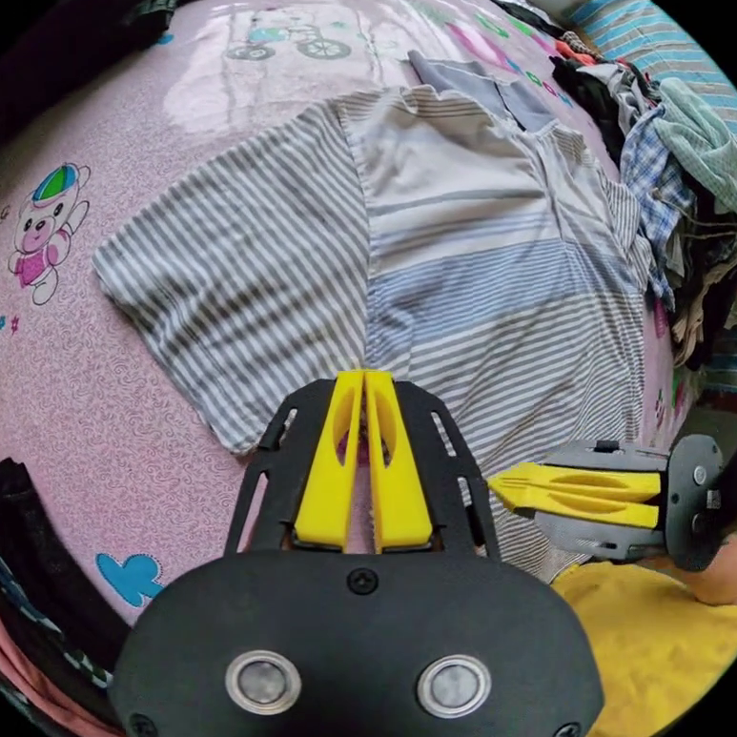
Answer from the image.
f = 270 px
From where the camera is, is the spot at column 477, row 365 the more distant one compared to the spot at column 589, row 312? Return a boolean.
false
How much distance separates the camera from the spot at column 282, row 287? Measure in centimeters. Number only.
18.5
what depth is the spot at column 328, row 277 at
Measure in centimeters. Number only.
19.4
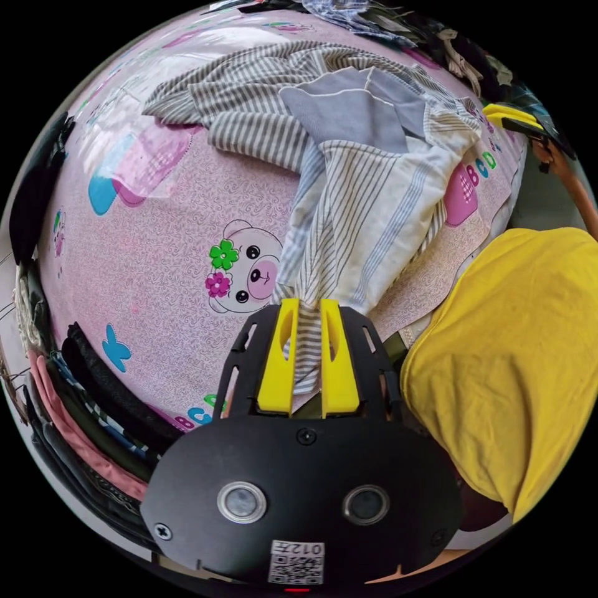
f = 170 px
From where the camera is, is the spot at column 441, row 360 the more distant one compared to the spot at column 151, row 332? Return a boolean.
false
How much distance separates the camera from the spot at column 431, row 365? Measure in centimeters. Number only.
21.3
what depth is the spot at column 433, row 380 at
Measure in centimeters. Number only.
19.9
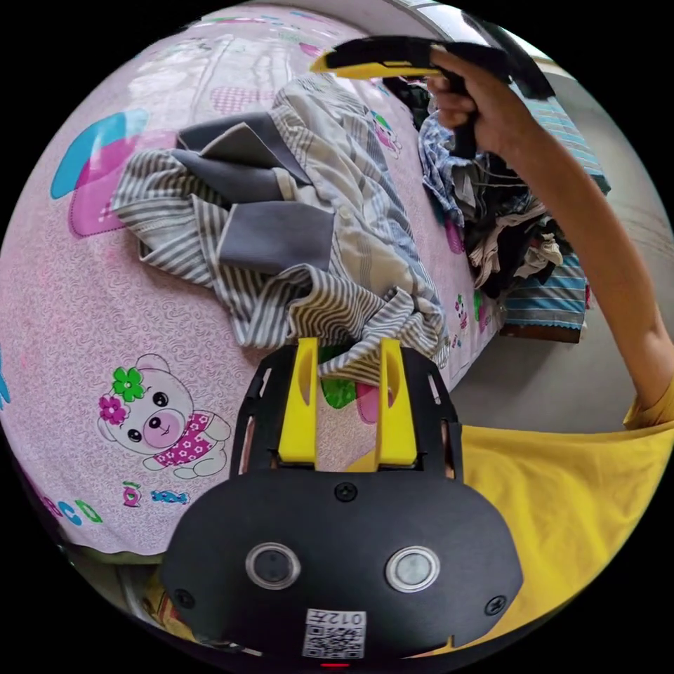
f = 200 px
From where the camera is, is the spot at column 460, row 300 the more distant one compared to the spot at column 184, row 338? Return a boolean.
true
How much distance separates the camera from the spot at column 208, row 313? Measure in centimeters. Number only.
18.2
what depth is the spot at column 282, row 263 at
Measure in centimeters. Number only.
17.9
